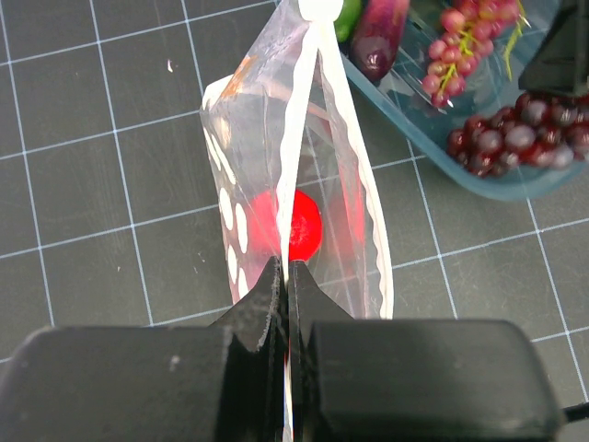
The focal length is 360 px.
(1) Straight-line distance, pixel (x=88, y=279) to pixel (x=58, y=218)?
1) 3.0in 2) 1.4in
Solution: 1
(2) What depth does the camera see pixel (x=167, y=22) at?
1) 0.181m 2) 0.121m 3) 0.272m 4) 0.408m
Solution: 4
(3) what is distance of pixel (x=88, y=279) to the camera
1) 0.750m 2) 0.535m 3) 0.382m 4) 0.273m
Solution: 3
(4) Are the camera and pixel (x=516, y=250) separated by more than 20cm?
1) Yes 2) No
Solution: 1
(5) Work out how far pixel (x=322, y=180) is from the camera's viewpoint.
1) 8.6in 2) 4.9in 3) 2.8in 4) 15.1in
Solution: 4
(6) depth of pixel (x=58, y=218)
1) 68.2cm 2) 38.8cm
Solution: 2
